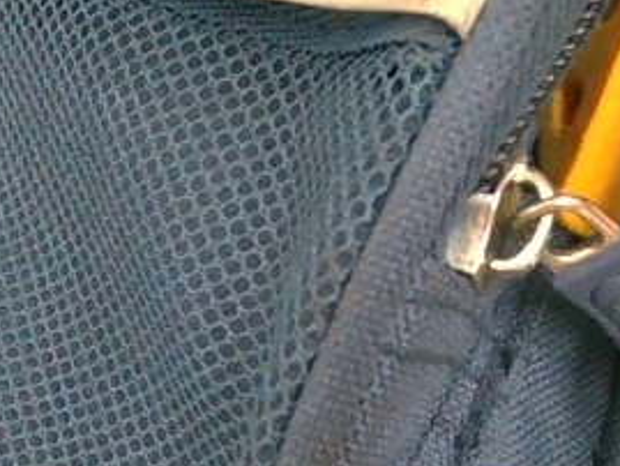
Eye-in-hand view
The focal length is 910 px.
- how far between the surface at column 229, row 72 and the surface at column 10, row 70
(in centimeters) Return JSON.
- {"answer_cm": 4.1}
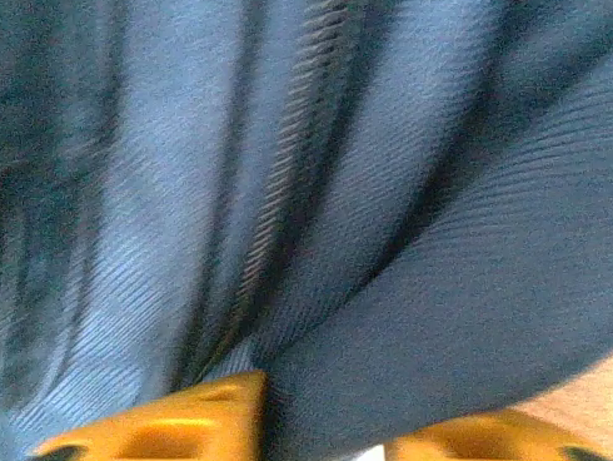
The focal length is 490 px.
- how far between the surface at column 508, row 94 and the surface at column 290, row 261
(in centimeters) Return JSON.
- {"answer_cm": 4.8}
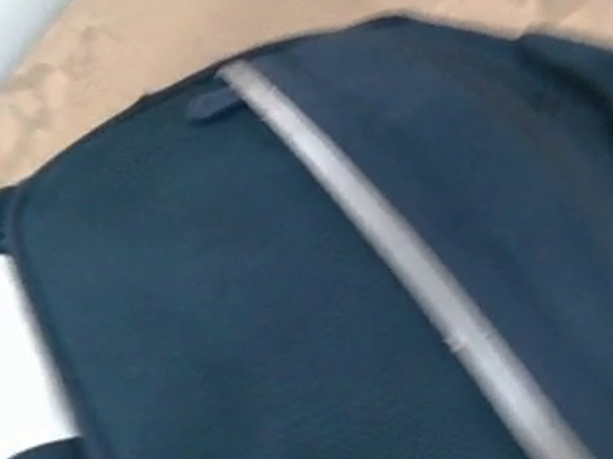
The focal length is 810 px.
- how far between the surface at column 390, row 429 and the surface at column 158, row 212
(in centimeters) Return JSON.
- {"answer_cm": 11.8}
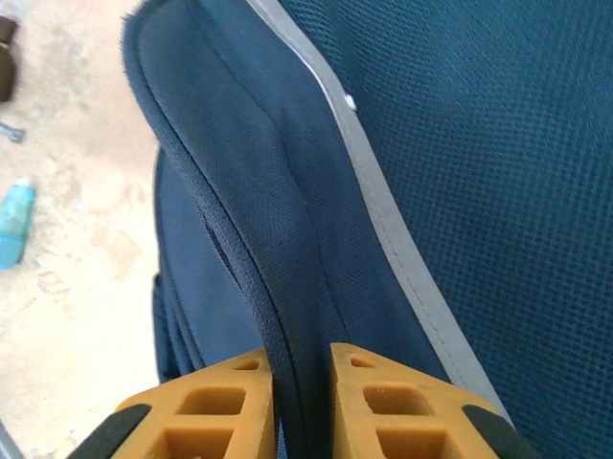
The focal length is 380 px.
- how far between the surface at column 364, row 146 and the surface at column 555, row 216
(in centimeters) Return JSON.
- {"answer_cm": 7.4}
